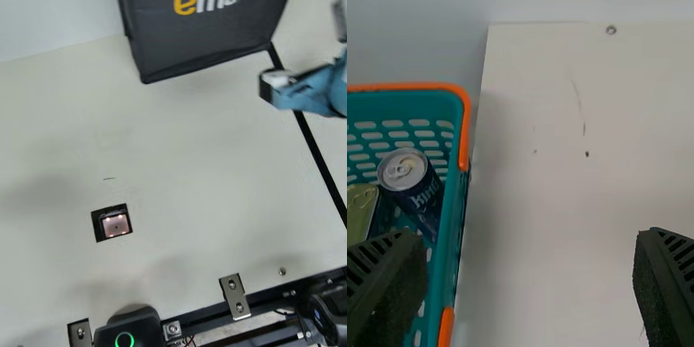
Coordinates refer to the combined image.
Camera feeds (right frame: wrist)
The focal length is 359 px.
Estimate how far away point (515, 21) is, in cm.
49.8
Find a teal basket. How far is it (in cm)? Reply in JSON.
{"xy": [452, 239], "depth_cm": 30.0}
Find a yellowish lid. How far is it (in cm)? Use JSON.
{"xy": [353, 215], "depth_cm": 48.2}
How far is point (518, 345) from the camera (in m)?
0.312
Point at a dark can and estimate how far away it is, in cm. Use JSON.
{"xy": [411, 185], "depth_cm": 37.2}
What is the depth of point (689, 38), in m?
0.476
